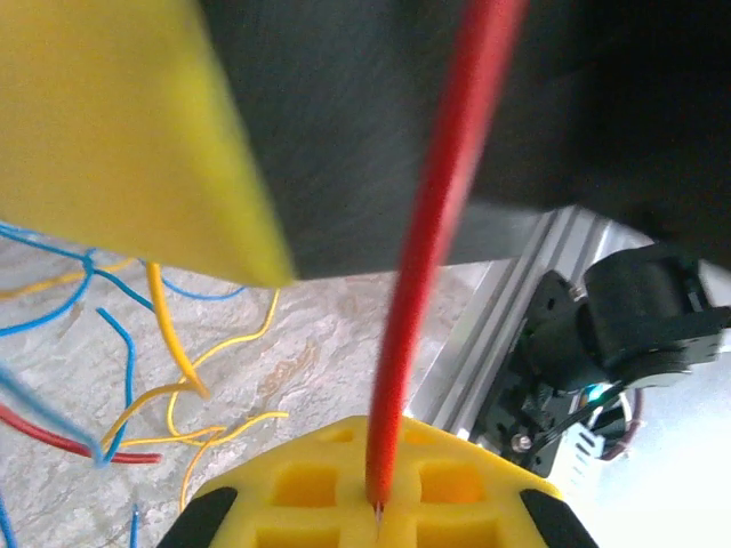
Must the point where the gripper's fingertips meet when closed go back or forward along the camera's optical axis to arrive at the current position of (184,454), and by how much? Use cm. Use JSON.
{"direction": "forward", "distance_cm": 15.5}

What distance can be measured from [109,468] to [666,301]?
1.096 feet

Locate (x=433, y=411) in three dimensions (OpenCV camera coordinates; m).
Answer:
(0.046, 0.101, 0.332)

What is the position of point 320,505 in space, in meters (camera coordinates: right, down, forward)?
(-0.008, 0.036, 0.069)

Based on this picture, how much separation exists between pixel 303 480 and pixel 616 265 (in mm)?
292

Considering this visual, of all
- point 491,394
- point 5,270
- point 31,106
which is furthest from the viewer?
point 491,394

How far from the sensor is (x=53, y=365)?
0.24 m

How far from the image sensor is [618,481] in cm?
37.9

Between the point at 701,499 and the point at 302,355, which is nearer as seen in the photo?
the point at 302,355

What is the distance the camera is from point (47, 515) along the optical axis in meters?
0.21

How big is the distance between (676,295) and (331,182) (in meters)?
0.30

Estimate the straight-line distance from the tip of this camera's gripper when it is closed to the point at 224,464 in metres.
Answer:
0.20

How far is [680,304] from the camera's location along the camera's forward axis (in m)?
0.27

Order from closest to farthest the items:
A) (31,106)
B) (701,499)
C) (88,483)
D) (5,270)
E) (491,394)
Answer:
(31,106), (88,483), (5,270), (491,394), (701,499)

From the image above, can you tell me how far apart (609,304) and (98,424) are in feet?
1.04

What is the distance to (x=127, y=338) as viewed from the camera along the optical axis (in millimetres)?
261

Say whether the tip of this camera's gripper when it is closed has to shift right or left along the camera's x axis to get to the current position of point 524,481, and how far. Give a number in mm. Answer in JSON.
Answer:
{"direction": "right", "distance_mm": 21}

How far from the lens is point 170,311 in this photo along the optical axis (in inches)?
10.98

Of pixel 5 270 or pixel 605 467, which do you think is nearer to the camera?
pixel 5 270

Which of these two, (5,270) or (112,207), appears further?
(5,270)

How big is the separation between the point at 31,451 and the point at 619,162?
0.28 m

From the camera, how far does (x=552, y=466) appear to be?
34.7 centimetres

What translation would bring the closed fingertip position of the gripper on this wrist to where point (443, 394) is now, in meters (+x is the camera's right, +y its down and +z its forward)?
(0.054, 0.057, 0.250)

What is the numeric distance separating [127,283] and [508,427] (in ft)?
0.95

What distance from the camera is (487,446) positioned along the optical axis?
1.105 feet

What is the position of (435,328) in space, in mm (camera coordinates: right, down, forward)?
(53, 43, 365)

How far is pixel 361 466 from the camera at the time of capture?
0.228 feet
